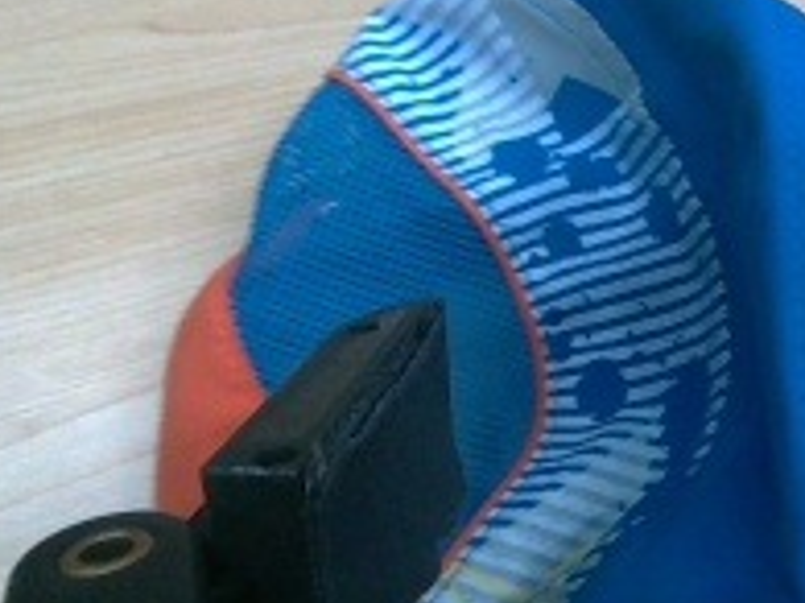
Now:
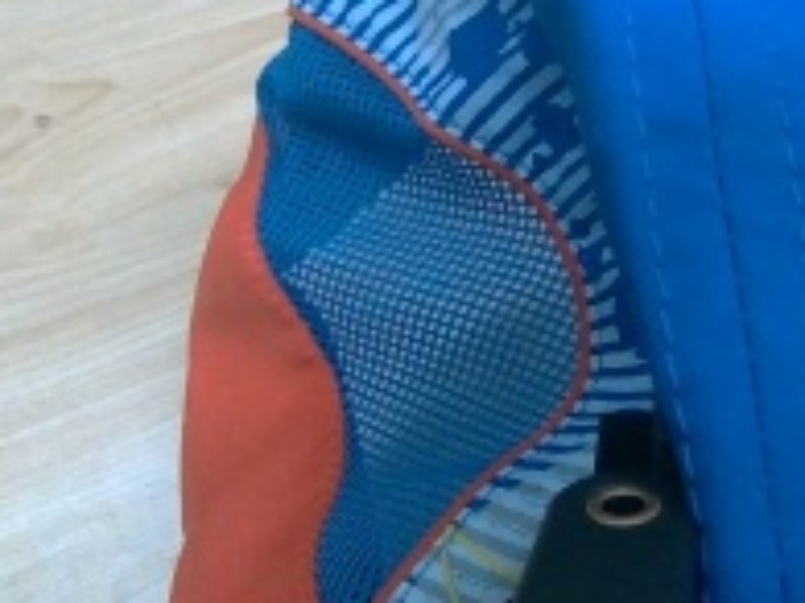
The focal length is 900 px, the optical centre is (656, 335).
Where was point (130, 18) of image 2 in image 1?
out of view
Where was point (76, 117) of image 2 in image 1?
out of view
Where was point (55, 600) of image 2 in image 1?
out of view
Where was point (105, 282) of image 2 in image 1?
out of view
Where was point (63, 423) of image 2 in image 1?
out of view
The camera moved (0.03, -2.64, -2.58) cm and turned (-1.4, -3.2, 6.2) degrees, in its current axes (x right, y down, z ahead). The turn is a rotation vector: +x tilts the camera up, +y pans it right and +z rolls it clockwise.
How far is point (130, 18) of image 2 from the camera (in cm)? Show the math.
Same point in image 1: out of view, so can't triangulate
Depth by eye ≈ 27.6 cm
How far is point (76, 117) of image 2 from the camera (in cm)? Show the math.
Same point in image 1: out of view, so can't triangulate
Depth by eye ≈ 25.9 cm
